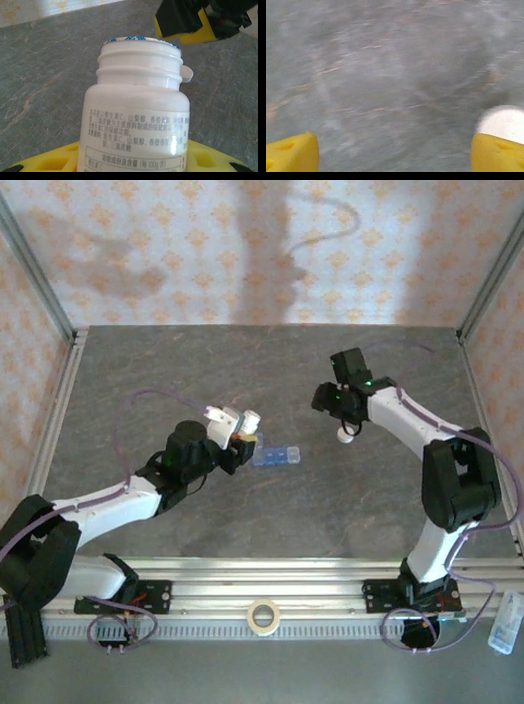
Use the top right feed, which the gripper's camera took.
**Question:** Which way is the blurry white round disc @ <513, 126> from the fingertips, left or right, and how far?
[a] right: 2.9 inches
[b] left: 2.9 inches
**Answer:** a

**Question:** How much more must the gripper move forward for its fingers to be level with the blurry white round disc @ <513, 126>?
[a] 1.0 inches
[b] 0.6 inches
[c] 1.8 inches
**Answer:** c

